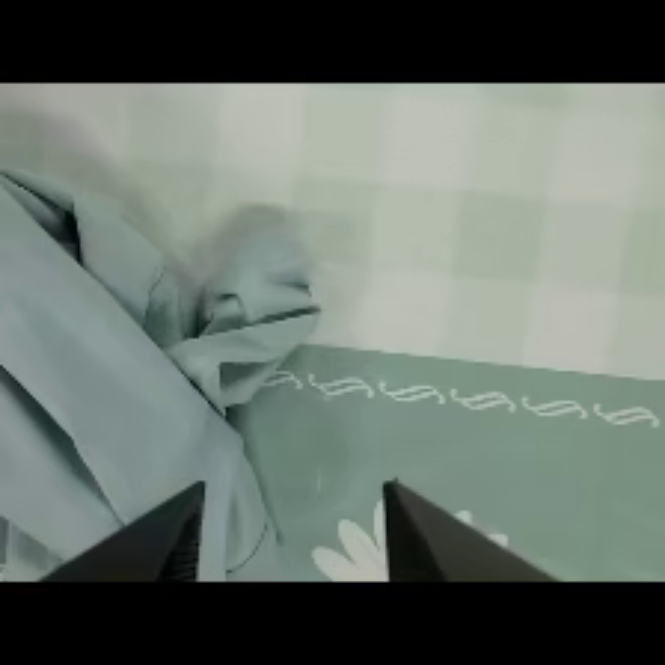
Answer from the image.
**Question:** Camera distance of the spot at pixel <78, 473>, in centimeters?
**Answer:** 34.9 centimeters

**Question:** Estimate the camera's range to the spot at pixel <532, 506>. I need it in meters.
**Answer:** 0.350 meters

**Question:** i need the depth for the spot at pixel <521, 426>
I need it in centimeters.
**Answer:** 34.4 centimeters

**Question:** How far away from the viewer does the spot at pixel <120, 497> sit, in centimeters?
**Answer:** 35.0 centimeters

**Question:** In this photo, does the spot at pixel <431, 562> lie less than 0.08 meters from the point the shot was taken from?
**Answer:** nope

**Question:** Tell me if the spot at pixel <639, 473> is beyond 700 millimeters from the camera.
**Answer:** nope

